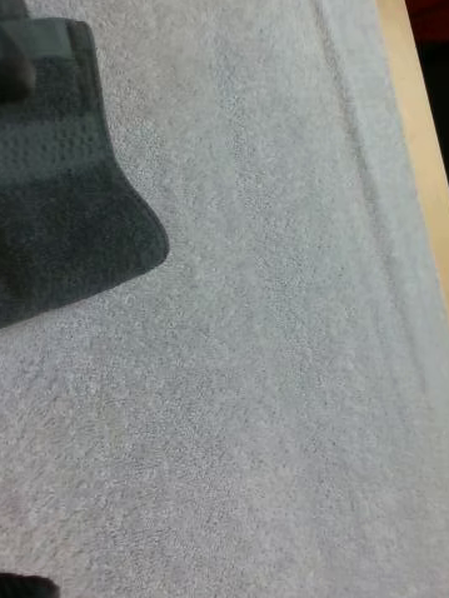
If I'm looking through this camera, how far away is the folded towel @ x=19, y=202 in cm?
Roughly 29.9 cm
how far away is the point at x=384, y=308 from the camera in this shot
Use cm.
Roughly 47.5 cm
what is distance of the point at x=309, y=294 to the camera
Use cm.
Roughly 42.4 cm
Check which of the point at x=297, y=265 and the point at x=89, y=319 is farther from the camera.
The point at x=297, y=265
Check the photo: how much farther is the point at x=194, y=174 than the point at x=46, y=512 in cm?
Roughly 8.0 cm
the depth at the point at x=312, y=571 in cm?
Roughly 39.9 cm
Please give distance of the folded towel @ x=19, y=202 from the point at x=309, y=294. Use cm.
Roughly 18.3 cm
